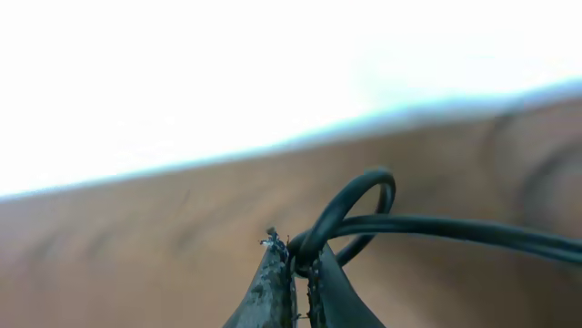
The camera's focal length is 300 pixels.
1. Which has more distance from the camera: the point at (x=511, y=196) or the point at (x=102, y=292)?
the point at (x=102, y=292)
2. Which has more distance from the camera: the point at (x=37, y=288) or the point at (x=229, y=274)?
the point at (x=37, y=288)
3. Guess how far the point at (x=185, y=280) is from the lens. Round it.
29 cm
4. Where along the depth axis is the point at (x=266, y=232), counting from the camera? Round it.
30 cm
5. Is the point at (x=525, y=188) nearer than 20 cm to the camera or not? Reply YES or NO.
NO
6. need distance the point at (x=511, y=196) to the point at (x=102, y=292)
Round it.
41 cm
7. Estimate, in the real 3D scene, the distance from the point at (x=525, y=188) to the point at (x=266, y=232). Round it.
24 cm
